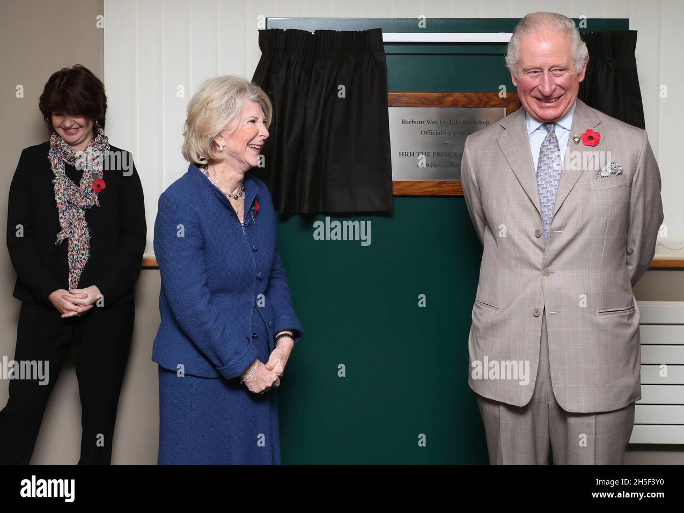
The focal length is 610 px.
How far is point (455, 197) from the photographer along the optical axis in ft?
8.94

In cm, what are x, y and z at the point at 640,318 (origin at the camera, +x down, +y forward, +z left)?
(29, 283, -138)

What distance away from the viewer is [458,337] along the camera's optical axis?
2762 mm

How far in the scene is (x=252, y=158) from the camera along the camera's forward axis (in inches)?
76.6

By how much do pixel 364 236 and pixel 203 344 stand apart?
113cm

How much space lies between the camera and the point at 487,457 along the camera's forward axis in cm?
273

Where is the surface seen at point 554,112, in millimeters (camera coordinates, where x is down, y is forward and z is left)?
(-439, 1873, -650)

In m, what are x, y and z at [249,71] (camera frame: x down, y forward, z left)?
(-0.86, 2.84, 0.43)

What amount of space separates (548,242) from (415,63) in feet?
4.02

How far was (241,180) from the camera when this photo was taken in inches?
78.1

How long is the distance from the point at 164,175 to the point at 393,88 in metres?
1.14

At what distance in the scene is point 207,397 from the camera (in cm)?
184

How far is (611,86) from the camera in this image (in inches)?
103

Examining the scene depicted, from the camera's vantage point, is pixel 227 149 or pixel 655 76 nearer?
pixel 227 149

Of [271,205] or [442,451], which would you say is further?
[442,451]

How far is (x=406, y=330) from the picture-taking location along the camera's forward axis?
276 cm

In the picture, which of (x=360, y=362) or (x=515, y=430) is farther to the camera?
(x=360, y=362)

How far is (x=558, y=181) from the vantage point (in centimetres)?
186

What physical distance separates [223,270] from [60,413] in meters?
1.54

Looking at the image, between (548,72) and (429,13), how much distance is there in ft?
3.77

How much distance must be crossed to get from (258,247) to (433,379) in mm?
1206
